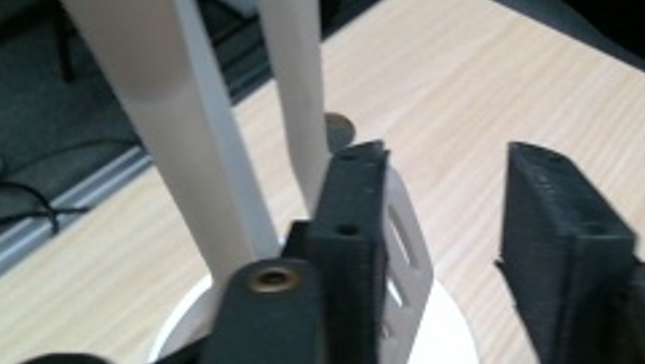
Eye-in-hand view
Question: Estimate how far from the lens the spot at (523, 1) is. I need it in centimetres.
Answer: 151.2cm.

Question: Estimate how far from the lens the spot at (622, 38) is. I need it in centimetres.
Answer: 134.1cm.

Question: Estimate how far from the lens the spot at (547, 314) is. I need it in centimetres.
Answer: 8.5cm.

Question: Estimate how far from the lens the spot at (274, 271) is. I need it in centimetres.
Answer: 7.7cm.

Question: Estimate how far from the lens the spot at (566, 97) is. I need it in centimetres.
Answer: 50.6cm.

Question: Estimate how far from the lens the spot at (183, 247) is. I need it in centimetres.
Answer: 44.7cm.

